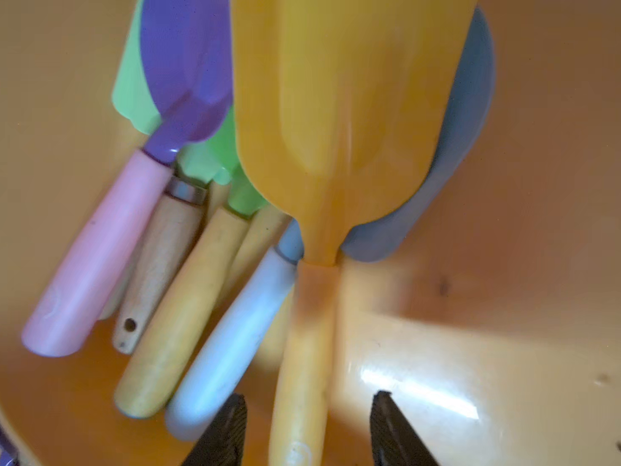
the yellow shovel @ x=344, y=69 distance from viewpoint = 0.089 m
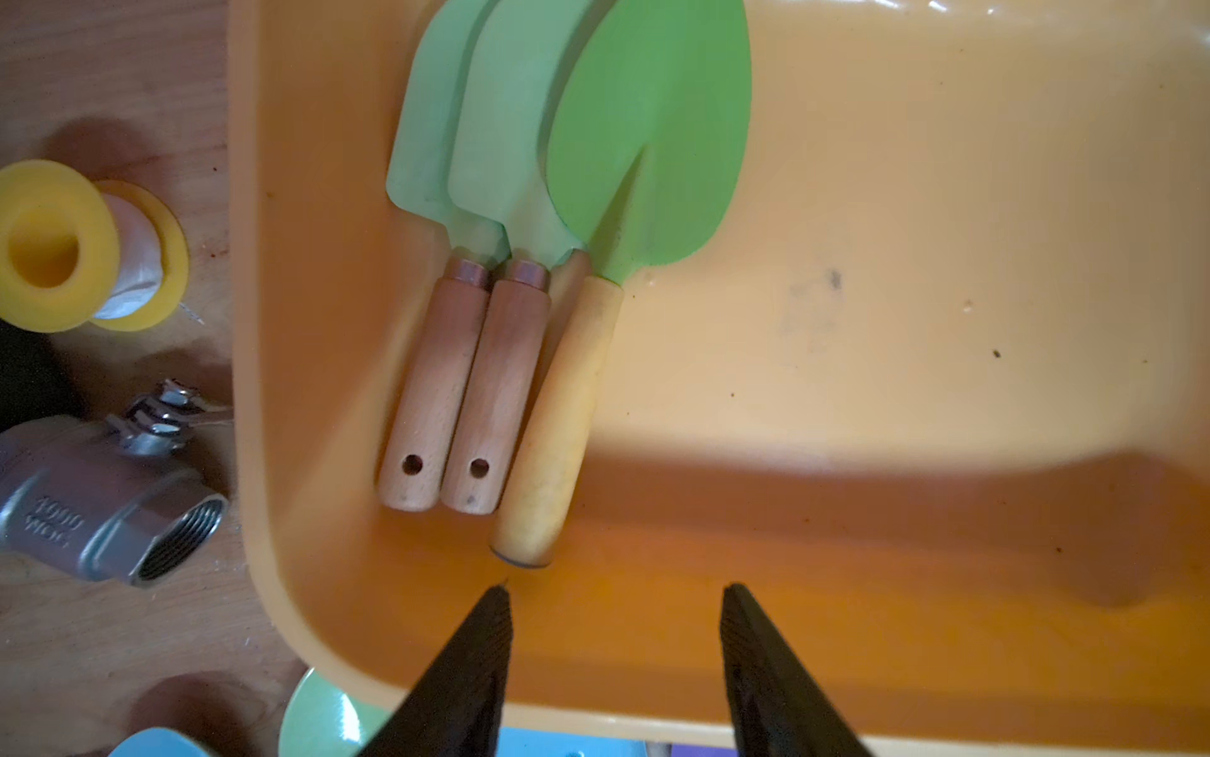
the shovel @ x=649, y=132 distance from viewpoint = 0.154 m
